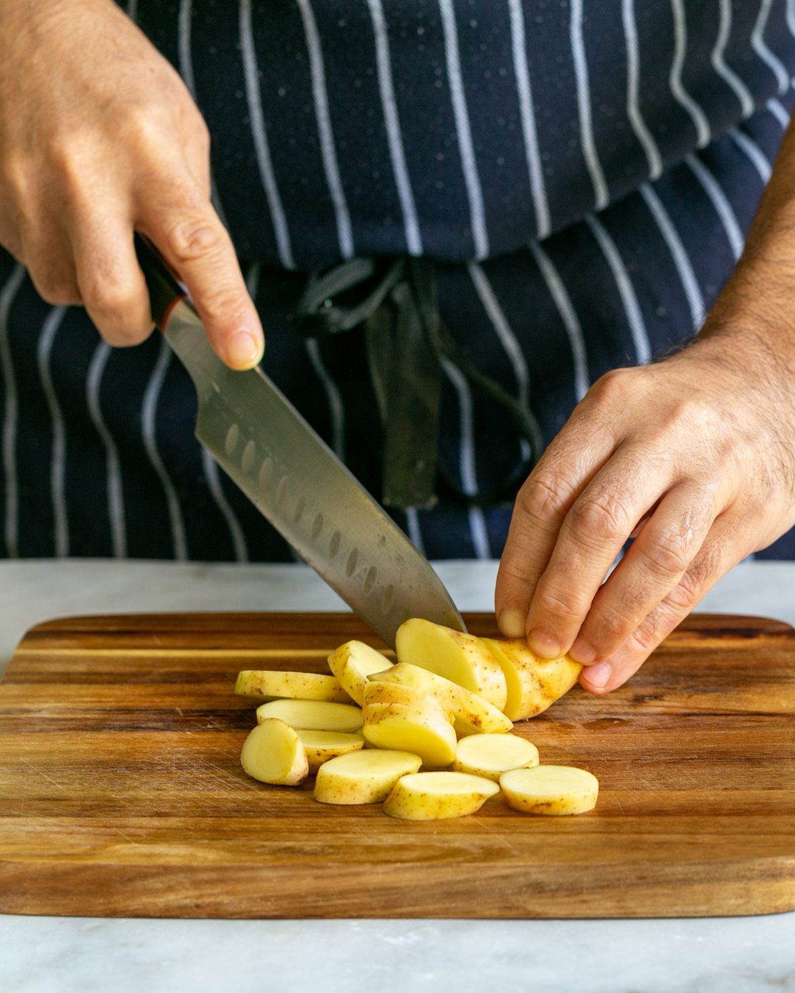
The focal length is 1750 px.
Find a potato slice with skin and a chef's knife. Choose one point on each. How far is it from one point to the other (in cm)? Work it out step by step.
Potato slice with skin: at (449, 698), depth ≈ 70.1 cm
Chef's knife: at (297, 476), depth ≈ 78.2 cm
Offset across the image ≈ 11.1 cm
Depth offset = 78.2 - 70.1 = 8.1 cm
Total distance = sqrt(offset across the image^2 + depth offset^2) = sqrt(11.1^2 + 8.1^2) = 13.7 cm
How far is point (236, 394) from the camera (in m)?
0.79
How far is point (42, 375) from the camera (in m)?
0.97
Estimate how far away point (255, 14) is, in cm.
86.7
